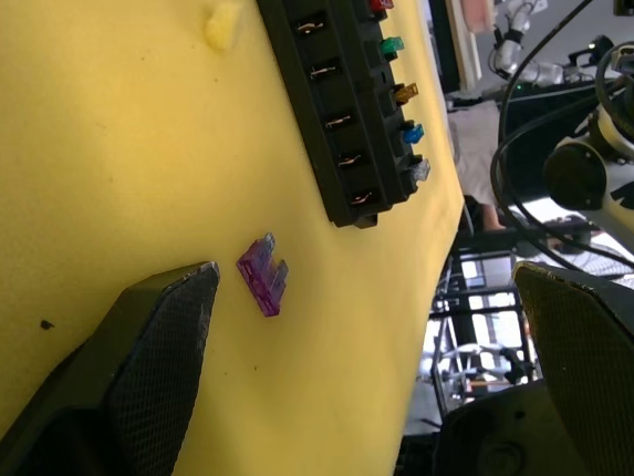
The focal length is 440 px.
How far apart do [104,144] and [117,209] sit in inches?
0.50

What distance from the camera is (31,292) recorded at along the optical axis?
6.9 centimetres

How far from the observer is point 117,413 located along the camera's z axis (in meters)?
0.060

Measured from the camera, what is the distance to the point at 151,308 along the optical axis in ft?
0.233

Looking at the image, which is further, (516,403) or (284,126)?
(516,403)

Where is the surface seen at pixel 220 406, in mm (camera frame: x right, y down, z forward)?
(-21, 36, 93)

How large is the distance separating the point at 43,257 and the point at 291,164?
99 millimetres

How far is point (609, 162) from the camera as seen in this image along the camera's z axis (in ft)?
1.178

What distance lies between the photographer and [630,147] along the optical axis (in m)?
0.340

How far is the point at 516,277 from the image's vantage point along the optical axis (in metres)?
0.101

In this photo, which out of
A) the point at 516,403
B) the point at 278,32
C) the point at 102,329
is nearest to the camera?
the point at 102,329

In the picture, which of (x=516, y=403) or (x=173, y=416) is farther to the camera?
(x=516, y=403)

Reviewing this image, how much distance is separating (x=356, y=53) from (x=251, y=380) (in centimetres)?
11.8

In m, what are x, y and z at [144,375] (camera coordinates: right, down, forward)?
(-0.026, 0.021, 0.066)

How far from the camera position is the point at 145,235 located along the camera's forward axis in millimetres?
89

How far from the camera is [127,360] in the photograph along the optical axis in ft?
0.206

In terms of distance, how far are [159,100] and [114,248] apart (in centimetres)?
3.6

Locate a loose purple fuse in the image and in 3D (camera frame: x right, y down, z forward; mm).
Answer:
(264, 276), at (-14, 10, 118)
